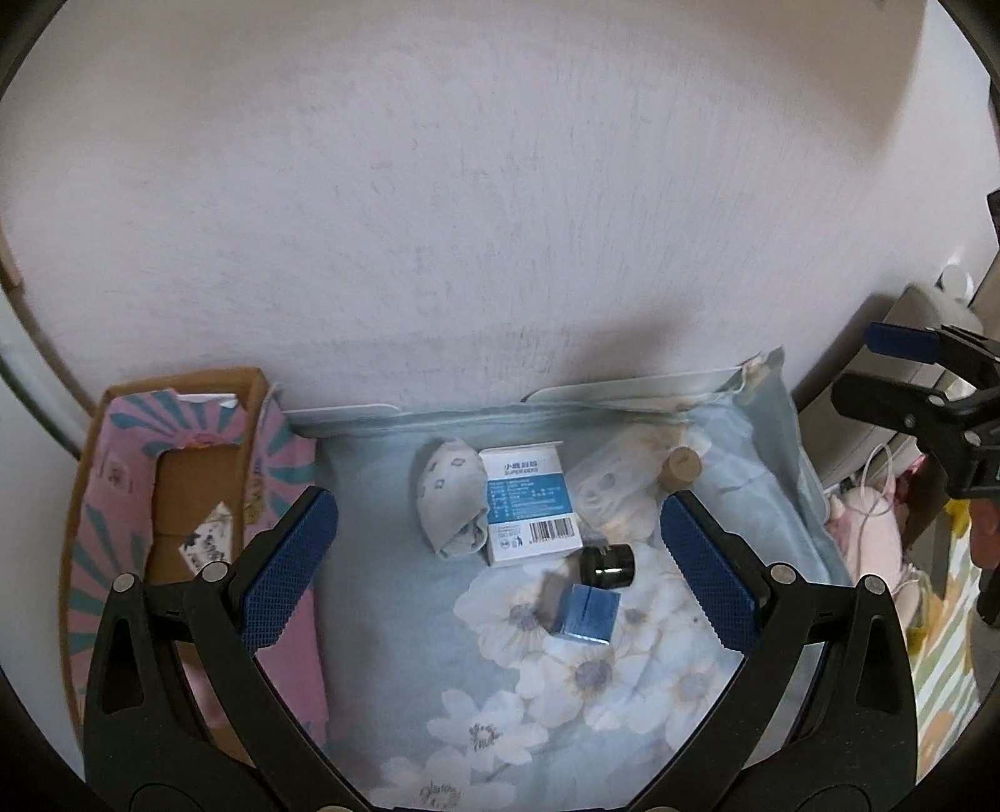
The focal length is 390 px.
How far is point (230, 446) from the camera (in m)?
0.298
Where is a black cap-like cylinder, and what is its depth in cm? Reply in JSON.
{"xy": [605, 566], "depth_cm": 27.2}
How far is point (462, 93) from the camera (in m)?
0.130
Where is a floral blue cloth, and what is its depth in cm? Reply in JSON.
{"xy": [387, 625], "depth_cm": 25.0}
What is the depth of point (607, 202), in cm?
18.8
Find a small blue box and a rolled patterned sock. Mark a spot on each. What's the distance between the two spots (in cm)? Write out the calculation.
Small blue box: pixel (584, 614), depth ≈ 24.9 cm
Rolled patterned sock: pixel (452, 500), depth ≈ 30.4 cm
Difference in the image plane ≈ 12.7 cm
Depth difference = 30.4 - 24.9 = 5.5 cm
Distance = √(difference in the image plane² + depth difference²) = √(12.7² + 5.5²) = 13.8 cm
